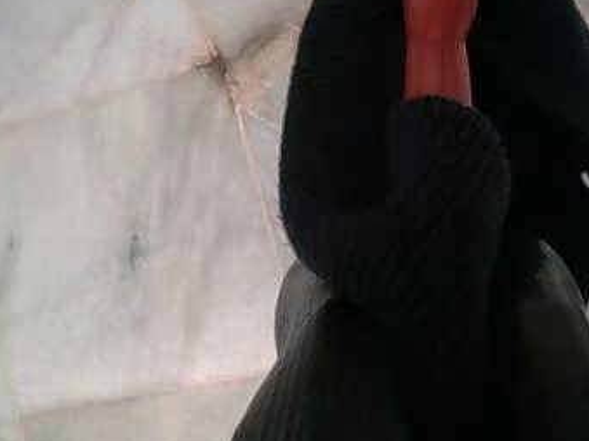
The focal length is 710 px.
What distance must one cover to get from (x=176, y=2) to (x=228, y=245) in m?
0.24

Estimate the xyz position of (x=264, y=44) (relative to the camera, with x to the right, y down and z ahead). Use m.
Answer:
(-0.027, -0.166, 0.677)

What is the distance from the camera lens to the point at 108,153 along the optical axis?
0.76m

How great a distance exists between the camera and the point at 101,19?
0.74 m

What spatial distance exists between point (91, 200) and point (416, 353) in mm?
743

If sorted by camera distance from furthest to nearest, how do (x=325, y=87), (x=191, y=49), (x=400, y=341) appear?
(x=191, y=49) → (x=325, y=87) → (x=400, y=341)

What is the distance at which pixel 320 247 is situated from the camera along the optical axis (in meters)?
0.07

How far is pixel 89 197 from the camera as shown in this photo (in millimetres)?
771

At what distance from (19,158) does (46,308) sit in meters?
0.17

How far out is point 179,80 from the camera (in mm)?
715

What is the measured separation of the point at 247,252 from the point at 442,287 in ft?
2.13

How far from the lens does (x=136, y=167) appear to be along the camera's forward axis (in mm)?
745

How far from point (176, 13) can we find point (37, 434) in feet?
1.63

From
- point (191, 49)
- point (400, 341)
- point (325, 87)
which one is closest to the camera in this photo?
point (400, 341)

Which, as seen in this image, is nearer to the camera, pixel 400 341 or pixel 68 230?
pixel 400 341

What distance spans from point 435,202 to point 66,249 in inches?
30.24

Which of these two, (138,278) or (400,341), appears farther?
(138,278)

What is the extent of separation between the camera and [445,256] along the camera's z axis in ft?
0.21

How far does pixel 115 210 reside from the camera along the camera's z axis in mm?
761

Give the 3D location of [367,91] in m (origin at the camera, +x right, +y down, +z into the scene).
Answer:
(0.009, -0.016, 0.087)

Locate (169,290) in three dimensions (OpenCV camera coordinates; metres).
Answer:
(-0.128, 0.074, 0.748)

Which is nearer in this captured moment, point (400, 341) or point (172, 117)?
point (400, 341)

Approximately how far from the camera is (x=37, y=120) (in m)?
0.78
